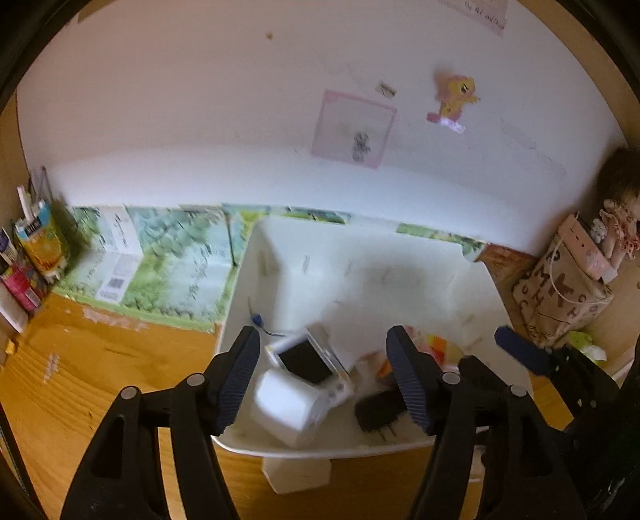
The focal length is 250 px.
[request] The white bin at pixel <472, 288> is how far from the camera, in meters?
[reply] Its depth is about 0.310 m.
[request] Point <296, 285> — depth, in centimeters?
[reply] Point <296, 285> sits about 33.2 cm away.
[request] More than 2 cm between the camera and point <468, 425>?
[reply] yes
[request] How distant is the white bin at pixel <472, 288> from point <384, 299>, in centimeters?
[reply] Looks like 13.6 cm.
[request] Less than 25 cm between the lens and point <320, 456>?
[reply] yes
